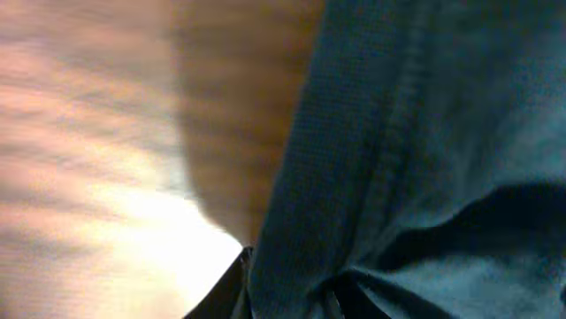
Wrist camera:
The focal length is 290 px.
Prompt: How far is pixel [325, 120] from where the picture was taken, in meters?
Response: 0.079 m

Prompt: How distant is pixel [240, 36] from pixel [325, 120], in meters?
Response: 0.032 m

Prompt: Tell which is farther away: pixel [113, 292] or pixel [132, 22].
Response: pixel [113, 292]

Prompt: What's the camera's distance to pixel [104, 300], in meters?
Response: 0.108 m

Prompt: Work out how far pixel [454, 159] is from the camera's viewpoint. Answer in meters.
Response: 0.084 m

